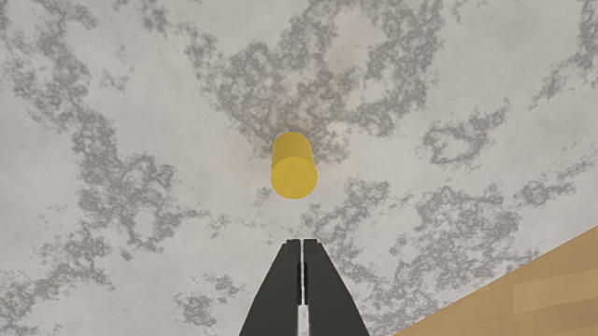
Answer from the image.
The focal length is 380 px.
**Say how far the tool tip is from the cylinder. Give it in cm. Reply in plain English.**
Close to 9.0 cm.

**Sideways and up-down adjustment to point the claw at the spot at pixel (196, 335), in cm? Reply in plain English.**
Roughly 9.8 cm left and 18.1 cm down.

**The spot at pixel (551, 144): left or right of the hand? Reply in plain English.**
It's right for the spot at pixel (551, 144).

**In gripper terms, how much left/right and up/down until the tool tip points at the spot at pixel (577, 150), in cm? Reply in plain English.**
Adjust 22.3 cm right and 0.2 cm up.

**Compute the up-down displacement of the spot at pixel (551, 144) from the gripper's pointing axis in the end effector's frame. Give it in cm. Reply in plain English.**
About 0.8 cm up.

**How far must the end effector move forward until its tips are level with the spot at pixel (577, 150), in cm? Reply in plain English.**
15.3 cm in the pointing direction.

